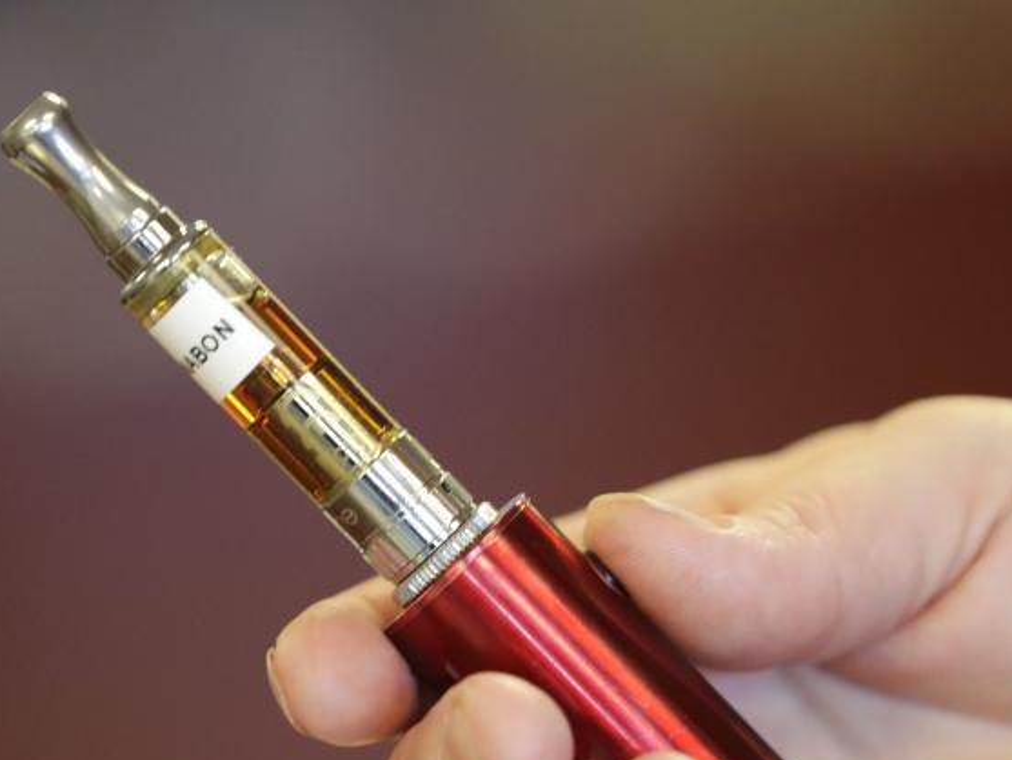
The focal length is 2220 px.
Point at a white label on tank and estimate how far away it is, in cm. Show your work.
Location: (211, 339)
Edges: (175, 304), (248, 373)
Size in the image = √((248 − 175)² + (373 − 304)²) = 100 px
True size ≈ 1.1 cm
Distance from the camera = focal length × true size ÷ size in the image = 2220 × 1.1 ÷ 100 = 24.4 cm
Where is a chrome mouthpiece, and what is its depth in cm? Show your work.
Location: (89, 186)
Edges: (20, 113), (157, 253)
Size in the image = √((157 − 20)² + (253 − 113)²) = 196 px
True size ≈ 2.1 cm
Distance from the camera = focal length × true size ÷ size in the image = 2220 × 2.1 ÷ 196 = 23.8 cm
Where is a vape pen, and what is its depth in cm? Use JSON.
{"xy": [540, 631], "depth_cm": 25.6}
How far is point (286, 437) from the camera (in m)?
0.251
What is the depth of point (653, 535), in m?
0.277
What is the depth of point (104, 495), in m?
0.358
